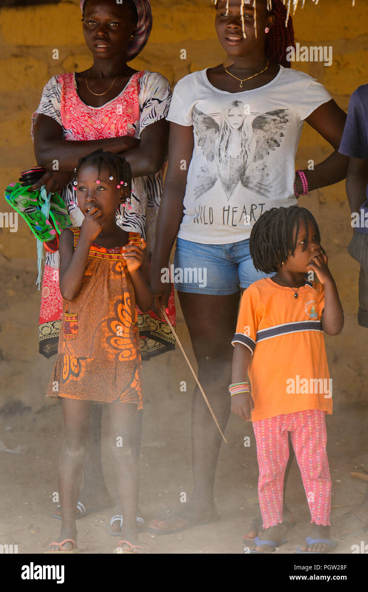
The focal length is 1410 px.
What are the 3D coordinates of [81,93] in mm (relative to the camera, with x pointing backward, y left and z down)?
(-5773, 421, -827)

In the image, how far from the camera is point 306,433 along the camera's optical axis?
4.89 m

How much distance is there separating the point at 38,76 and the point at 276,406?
4103 mm

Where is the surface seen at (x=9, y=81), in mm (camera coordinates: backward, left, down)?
(-8477, 1047, -1288)

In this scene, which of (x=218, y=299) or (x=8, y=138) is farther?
(x=8, y=138)

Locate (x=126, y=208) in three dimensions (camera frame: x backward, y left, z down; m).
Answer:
(-5.68, 0.23, -0.35)

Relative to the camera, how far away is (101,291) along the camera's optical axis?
5.03 m

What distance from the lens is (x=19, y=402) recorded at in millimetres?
8781

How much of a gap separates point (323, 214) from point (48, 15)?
6.76 feet

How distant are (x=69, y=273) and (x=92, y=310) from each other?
184 millimetres

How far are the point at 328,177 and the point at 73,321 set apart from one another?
1.26 m

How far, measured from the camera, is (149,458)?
7316mm

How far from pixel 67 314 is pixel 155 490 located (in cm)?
158

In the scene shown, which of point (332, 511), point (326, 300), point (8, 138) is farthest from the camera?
point (8, 138)

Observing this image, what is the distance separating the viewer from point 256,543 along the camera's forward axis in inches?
197

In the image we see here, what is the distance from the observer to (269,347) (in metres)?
4.96

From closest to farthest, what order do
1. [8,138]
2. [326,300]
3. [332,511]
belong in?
[326,300] < [332,511] < [8,138]

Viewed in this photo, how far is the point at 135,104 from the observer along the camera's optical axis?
5680 millimetres

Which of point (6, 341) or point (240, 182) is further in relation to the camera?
point (6, 341)

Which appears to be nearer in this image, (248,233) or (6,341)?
(248,233)

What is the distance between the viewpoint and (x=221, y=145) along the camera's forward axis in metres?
5.28

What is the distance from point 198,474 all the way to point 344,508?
2.69 ft

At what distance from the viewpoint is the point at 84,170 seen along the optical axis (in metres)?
5.02
